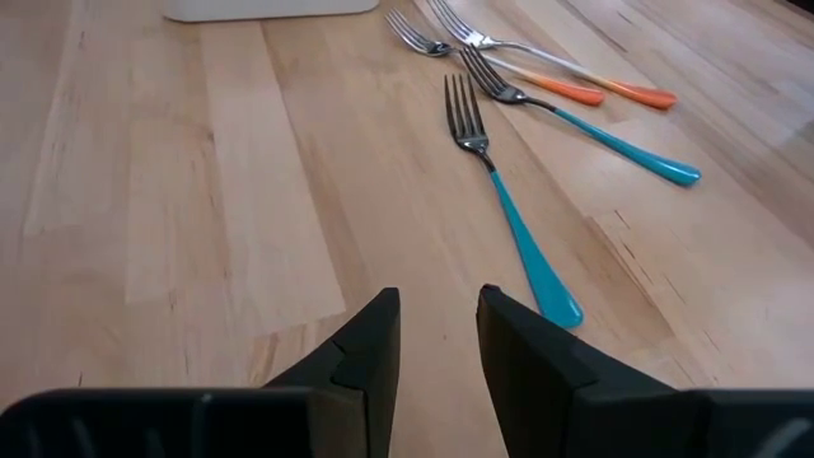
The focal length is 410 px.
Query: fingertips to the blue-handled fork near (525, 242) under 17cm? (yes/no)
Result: yes
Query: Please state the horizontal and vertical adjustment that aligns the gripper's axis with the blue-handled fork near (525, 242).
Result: 5.2cm to the right, 2.4cm down
